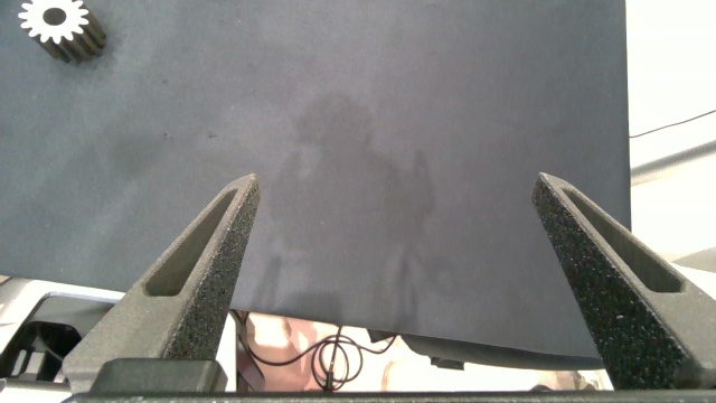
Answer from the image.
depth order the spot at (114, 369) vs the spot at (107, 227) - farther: The spot at (107, 227)
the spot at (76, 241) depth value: 25.2 centimetres
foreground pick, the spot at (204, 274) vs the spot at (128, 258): The spot at (204, 274)
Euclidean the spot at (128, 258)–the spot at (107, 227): 2.6 centimetres
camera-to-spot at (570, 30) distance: 37.3 centimetres
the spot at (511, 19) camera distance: 36.2 centimetres
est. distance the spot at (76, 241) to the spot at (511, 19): 42.3 centimetres
